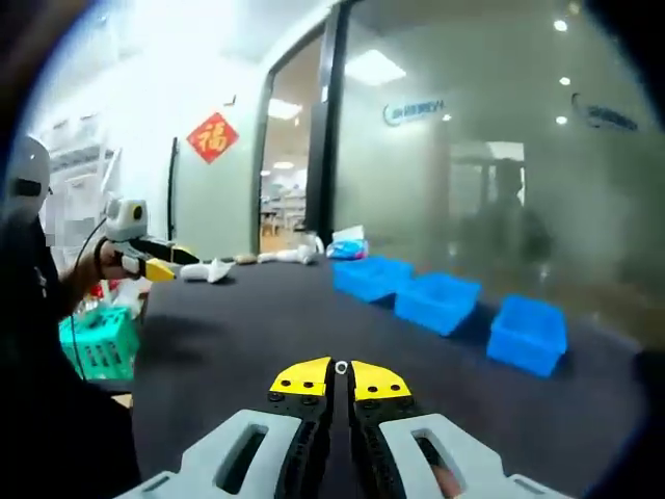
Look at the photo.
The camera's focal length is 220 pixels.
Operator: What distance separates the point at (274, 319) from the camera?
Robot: That's 33.5 centimetres.
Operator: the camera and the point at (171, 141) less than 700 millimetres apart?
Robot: No.
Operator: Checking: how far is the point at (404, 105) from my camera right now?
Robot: Close to 60.1 centimetres.
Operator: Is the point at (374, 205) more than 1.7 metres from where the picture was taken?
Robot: No.
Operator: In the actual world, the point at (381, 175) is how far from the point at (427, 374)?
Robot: Just about 66.6 centimetres.
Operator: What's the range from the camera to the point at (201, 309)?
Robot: Around 33.1 centimetres.
